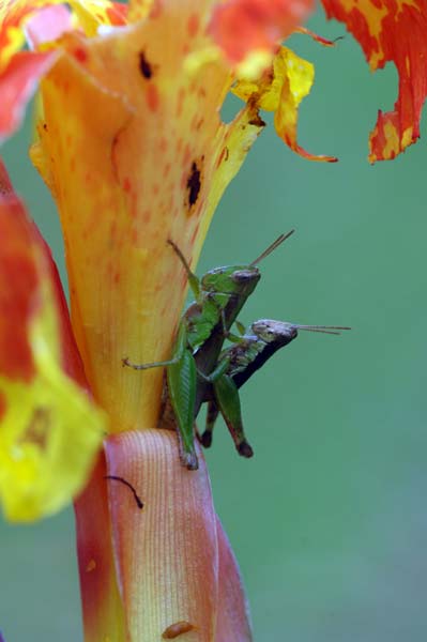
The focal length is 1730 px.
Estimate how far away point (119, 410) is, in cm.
19.0
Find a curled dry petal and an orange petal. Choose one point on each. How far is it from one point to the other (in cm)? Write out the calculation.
Curled dry petal: at (283, 95), depth ≈ 19.1 cm
Orange petal: at (135, 189), depth ≈ 17.9 cm
Gap across the image ≈ 1.9 cm
Depth gap = 19.1 - 17.9 = 1.2 cm
Total distance = √(gap across the image² + depth gap²) = √(1.9² + 1.2²) = 2.2 cm
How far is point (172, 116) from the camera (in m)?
0.177
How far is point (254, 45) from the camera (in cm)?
15.0
